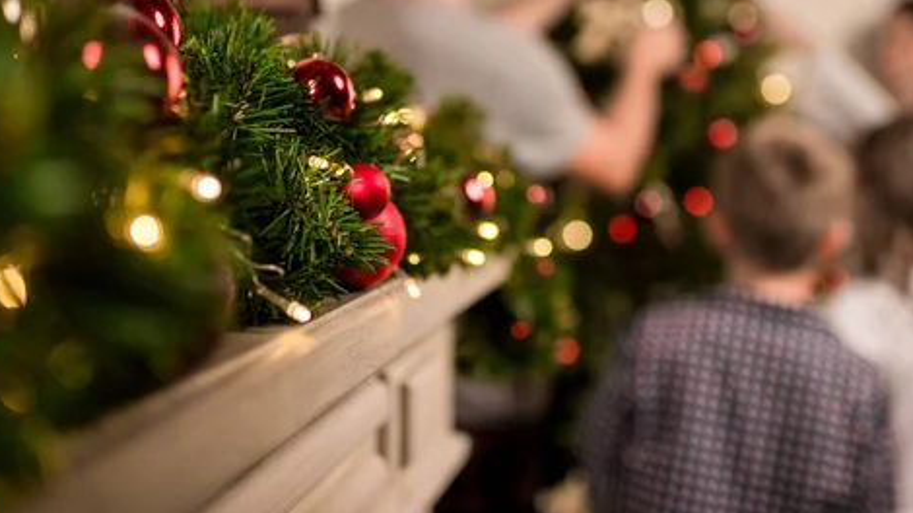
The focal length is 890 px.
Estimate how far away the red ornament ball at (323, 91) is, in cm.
63.8
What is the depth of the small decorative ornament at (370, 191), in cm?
61.7
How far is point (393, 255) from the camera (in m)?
0.67
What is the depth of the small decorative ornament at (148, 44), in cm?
43.3
